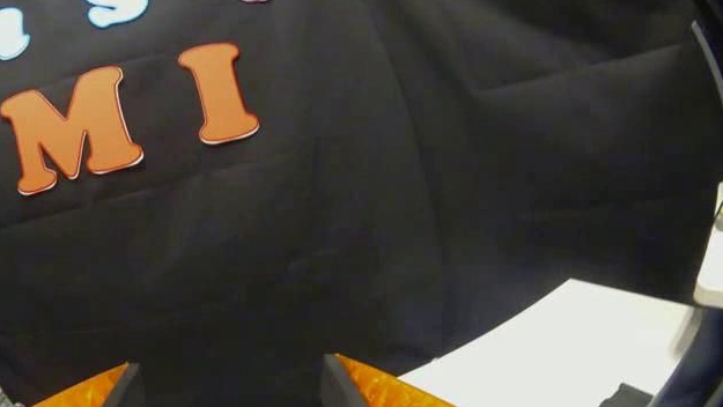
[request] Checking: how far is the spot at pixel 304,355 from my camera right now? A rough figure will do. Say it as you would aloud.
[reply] One hundred ten centimetres
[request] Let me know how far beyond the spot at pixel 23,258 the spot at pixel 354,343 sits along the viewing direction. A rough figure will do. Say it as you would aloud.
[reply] Forty-one centimetres
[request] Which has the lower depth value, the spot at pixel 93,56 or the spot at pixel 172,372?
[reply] The spot at pixel 93,56
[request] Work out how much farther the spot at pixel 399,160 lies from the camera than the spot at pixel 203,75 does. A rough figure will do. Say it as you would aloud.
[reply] Twenty centimetres
